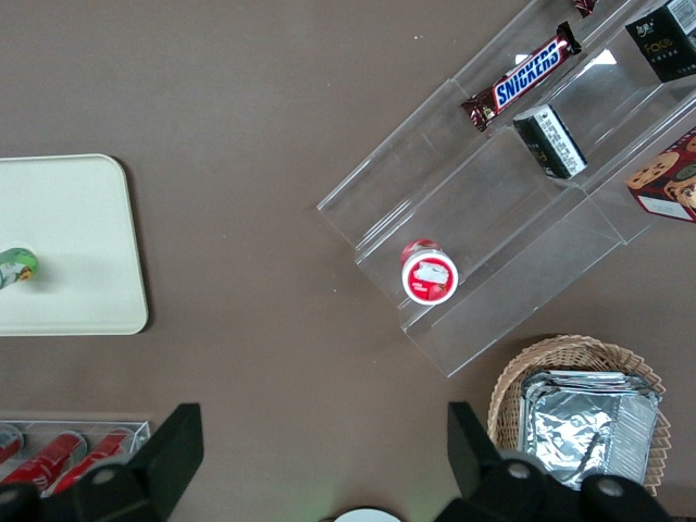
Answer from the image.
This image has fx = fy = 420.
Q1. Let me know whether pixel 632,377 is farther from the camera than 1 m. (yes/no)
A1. no

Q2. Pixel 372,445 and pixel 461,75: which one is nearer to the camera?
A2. pixel 461,75

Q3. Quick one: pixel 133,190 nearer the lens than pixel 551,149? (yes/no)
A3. no

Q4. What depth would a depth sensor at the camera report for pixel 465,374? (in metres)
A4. ~0.617 m

